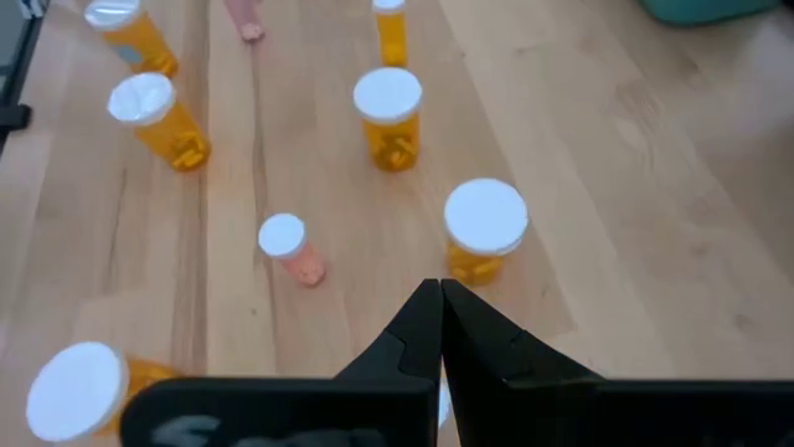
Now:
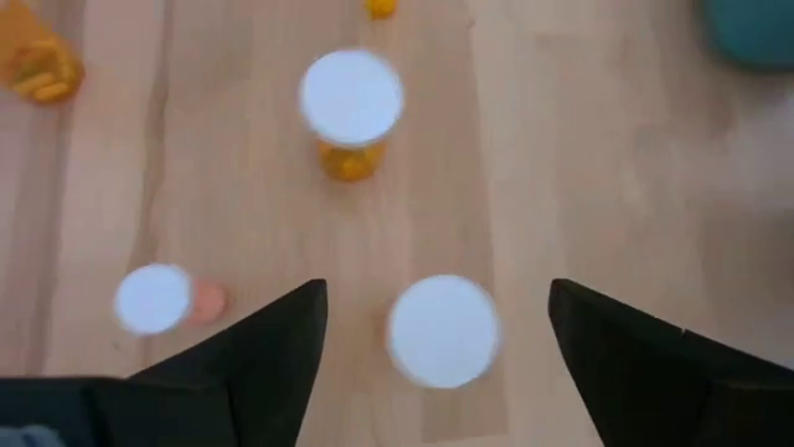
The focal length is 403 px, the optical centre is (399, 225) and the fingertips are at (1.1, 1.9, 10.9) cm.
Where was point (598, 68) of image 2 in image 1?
[570, 58]
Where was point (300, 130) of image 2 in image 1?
[355, 145]
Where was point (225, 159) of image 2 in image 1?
[307, 175]
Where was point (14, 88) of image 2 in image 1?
[172, 164]
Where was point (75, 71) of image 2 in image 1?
[206, 146]
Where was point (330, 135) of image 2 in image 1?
[377, 116]
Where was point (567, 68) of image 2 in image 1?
[546, 64]
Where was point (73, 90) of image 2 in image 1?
[206, 158]
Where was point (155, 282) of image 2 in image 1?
[282, 222]
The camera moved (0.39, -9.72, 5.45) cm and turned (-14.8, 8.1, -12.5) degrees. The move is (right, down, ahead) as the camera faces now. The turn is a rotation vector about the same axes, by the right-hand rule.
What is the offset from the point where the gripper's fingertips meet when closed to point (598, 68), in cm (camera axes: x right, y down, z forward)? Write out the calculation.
Match in image 1: (570, 58)
Lens distortion: small
Corrected for the turn = (570, 58) rotated by (14.8, -8.1, 12.5) degrees = (571, -25)
Disparity in y = -25 − 68 = -93 px
Pixels from centre = -25 − 225 = -250 px
Depth = (focal length × move down − pixels from centre × move ahead) / disparity = (403 × (-9.72) − (-250) × 5.45) / (-93) = (-3917.16 − (-1362.5)) / (-93) = -2554.66 / (-93) = 27.5 cm
Right of the camera = (x − centre x) × depth / focal length = (598 − 399) × 27.5 / 403 = 13.6 cm
Down from the camera = (y − centre y) × depth / focal length = (68 − 225) × 27.5 / 403 = -10.7 cm
From the fingertips = (right, down, depth) − fingertips = (13.6, -10.7, 27.5) − (1.1, 1.9, 10.9) = (12.5, -12.6, 16.6) cm
Would the fingertips close on that exact spot? no
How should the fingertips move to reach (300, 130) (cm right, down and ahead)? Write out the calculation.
Match in image 1: (355, 145)
Lens distortion: small
Corrected for the turn = (355, 145) rotated by (14.8, -8.1, 12.5) degrees = (322, 10)
Disparity in y = 10 − 130 = -120 px
Pixels from centre = 10 − 225 = -215 px
Depth = (focal length × move down − pixels from centre × move ahead) / disparity = (403 × (-9.72) − (-215) × 5.45) / (-120) = (-3917.16 − (-1171.75)) / (-120) = -2745.41 / (-120) = 22.9 cm
Right of the camera = (x − centre x) × depth / focal length = (300 − 399) × 22.9 / 403 = -5.6 cm
Down from the camera = (y − centre y) × depth / focal length = (130 − 225) × 22.9 / 403 = -5.4 cm
From the fingertips = (right, down, depth) − fingertips = (-5.6, -5.4, 22.9) − (1.1, 1.9, 10.9) = (-6.7, -7.3, 12.0) cm
Would the fingertips close on that exact spot? no
